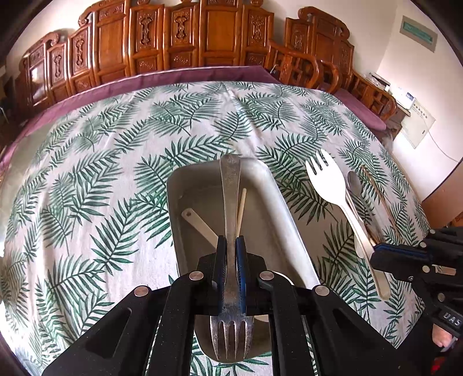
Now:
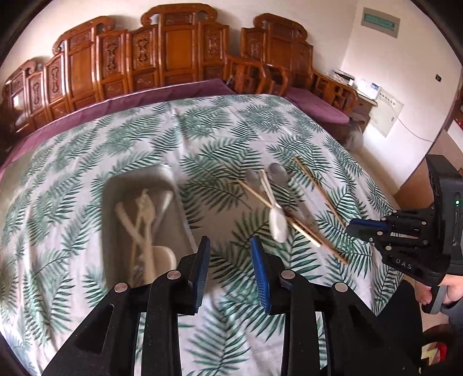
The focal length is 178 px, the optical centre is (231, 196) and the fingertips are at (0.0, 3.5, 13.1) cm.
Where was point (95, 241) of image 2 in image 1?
[148, 253]
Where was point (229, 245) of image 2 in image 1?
[321, 261]
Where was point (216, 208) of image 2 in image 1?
[306, 218]
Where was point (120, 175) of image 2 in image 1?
[193, 165]
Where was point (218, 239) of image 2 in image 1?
[312, 254]
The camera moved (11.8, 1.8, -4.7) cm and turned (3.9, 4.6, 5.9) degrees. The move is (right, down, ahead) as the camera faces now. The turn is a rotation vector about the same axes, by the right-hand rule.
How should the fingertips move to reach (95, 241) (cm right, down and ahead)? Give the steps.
Same point in image 1: (148, 253)
Lens distortion: too large to triangulate
Depth ~ 22.6 cm
Right of the camera ~ -22.6 cm
Down from the camera ~ 7.4 cm
Offset = (right, down, depth) - fingertips = (-22.6, 7.4, 22.6) - (0.0, 3.5, 13.1) = (-22.6, 3.9, 9.5) cm
Between the fingers? no
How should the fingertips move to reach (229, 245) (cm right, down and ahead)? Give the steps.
Same point in image 1: (321, 261)
Lens distortion: too large to triangulate
Depth ~ 25.9 cm
Right of the camera ~ -0.3 cm
Down from the camera ~ 7.3 cm
Offset = (right, down, depth) - fingertips = (-0.3, 7.3, 25.9) - (0.0, 3.5, 13.1) = (-0.3, 3.8, 12.8) cm
Between the fingers? no
